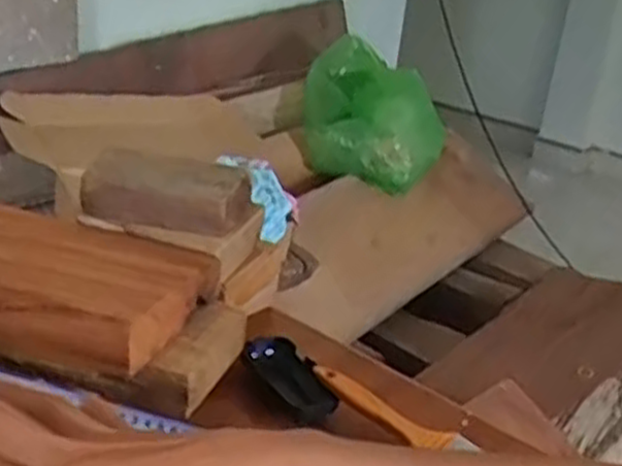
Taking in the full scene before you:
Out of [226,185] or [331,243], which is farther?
[331,243]

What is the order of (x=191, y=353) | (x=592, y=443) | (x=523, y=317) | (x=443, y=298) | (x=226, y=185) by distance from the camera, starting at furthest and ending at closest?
(x=443, y=298) > (x=523, y=317) > (x=592, y=443) > (x=226, y=185) > (x=191, y=353)

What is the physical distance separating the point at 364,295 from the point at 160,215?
859 millimetres

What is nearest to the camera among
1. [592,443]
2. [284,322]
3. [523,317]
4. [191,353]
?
[191,353]

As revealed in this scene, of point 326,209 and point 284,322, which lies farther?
point 326,209

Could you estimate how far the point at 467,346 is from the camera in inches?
51.98

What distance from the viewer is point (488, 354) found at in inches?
51.75

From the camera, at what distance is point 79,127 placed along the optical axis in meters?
1.315

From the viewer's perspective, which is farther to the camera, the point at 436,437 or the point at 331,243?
the point at 331,243

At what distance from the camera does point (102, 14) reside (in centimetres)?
148.7

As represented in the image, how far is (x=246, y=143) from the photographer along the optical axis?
1.362m

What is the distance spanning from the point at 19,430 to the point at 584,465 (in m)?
0.236

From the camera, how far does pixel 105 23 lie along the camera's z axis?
4.900 ft

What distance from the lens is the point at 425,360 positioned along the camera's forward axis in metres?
1.399

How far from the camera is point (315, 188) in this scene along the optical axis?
1614 millimetres

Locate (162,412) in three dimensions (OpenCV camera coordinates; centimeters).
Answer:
(-10.8, 13.1, 59.8)

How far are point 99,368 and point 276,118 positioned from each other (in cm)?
108.4

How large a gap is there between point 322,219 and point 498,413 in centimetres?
59.3

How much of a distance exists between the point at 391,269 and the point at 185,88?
0.532 meters

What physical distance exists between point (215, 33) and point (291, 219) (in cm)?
61.1

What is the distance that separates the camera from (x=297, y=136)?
162.3cm

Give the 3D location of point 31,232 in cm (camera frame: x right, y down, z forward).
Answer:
(-22.3, 0.0, 65.9)

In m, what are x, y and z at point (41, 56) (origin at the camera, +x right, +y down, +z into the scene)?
(-0.432, -0.284, 1.325)
